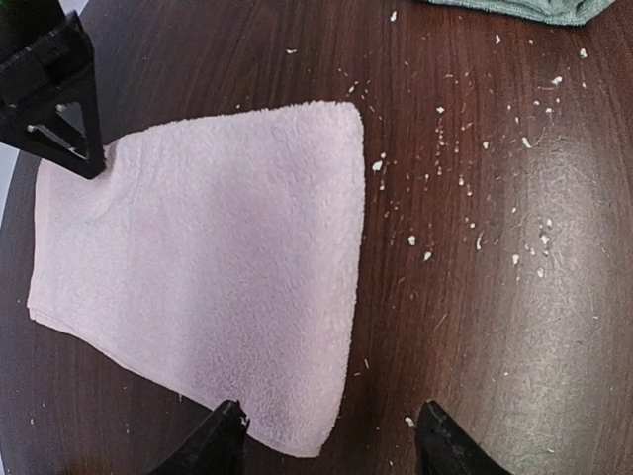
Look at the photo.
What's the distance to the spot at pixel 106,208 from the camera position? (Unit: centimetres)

~20.1 cm.

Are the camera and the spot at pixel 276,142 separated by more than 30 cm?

No.

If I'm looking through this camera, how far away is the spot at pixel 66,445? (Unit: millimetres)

~208 mm.

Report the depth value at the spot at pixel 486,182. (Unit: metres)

~0.139 m.

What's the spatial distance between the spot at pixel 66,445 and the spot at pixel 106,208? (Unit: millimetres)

~230 mm.

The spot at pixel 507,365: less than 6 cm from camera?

No.

